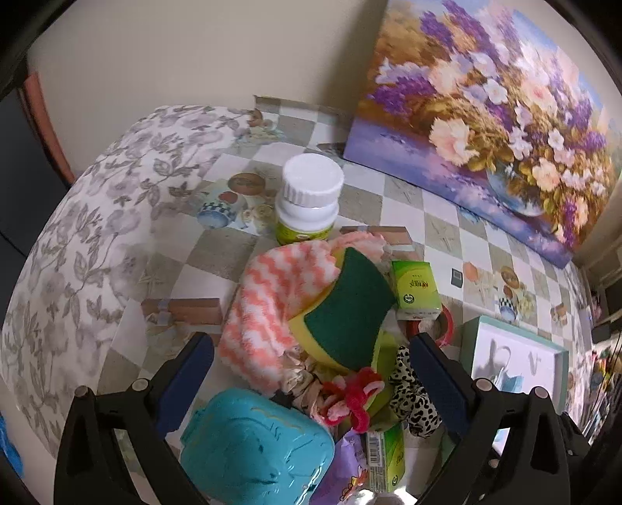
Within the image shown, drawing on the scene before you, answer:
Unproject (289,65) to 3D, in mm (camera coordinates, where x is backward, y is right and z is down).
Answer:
(-319, -37, -366)

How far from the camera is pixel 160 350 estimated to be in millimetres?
193

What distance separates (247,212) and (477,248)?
0.341 m

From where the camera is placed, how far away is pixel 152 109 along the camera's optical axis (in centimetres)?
40.3

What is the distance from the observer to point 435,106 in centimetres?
24.7

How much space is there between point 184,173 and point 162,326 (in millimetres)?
223

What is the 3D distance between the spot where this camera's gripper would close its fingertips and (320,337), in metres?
0.038

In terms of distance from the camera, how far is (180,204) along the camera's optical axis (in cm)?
27.3

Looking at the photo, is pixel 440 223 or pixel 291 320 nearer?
pixel 291 320

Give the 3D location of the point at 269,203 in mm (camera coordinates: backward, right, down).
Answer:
(-289, -50, -79)

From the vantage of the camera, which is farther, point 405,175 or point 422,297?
point 405,175

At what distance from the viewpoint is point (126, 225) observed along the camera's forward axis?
0.819 feet

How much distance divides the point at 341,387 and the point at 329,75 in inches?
18.10

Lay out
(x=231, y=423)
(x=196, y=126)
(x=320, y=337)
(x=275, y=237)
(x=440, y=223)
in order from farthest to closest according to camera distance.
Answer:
(x=196, y=126), (x=440, y=223), (x=275, y=237), (x=320, y=337), (x=231, y=423)

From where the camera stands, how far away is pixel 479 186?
0.999 feet

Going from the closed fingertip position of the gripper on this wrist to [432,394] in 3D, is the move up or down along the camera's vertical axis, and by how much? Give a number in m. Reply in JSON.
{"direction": "down", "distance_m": 0.019}

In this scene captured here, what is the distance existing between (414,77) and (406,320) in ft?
1.049

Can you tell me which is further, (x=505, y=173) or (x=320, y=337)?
(x=505, y=173)

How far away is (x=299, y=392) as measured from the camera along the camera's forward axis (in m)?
0.174

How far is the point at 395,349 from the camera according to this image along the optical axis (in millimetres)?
217

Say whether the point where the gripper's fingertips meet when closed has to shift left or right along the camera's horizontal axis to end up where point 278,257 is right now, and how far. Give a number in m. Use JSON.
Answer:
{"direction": "left", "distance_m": 0.027}

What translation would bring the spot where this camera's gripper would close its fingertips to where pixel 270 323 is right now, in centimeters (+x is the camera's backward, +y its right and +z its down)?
(-6.5, -3.3, 1.3)

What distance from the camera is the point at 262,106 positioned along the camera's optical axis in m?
0.348

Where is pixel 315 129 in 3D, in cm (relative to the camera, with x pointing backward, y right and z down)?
(-36.0, 0.9, -23.4)

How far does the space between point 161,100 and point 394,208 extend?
598mm

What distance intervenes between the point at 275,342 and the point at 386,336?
0.358 ft

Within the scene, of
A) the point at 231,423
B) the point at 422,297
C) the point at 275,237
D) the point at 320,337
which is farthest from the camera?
the point at 275,237
